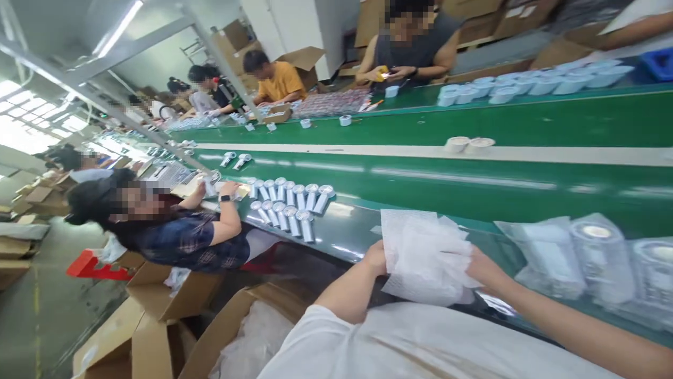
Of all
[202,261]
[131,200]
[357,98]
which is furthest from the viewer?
[357,98]

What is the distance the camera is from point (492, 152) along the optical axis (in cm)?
78.6

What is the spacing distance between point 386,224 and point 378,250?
0.095m

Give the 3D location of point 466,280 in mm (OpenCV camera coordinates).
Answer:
(235, 231, 418)

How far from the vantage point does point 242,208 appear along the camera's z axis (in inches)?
31.35

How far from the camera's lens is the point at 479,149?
786 mm

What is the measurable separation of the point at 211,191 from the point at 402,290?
0.921 meters

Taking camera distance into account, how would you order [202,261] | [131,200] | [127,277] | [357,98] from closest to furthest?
[131,200]
[202,261]
[357,98]
[127,277]

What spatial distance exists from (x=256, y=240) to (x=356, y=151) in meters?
0.824

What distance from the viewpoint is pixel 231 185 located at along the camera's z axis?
29.38 inches

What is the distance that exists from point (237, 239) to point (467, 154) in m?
1.110

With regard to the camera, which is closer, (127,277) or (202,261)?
(202,261)

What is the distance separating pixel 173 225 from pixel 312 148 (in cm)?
83.8

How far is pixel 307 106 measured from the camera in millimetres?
1198

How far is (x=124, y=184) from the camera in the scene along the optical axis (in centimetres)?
35.7

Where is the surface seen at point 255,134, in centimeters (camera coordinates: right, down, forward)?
(-75.6, -71.0, 146.0)

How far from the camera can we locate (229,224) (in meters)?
0.674

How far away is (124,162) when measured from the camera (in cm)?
145.9

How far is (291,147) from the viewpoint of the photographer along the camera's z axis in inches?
39.56

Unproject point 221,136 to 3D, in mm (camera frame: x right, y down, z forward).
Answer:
(-1272, -813, 1613)

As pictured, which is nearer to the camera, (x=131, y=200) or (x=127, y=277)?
(x=131, y=200)

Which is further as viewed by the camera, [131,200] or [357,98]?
[357,98]

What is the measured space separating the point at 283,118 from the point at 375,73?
62.1 centimetres
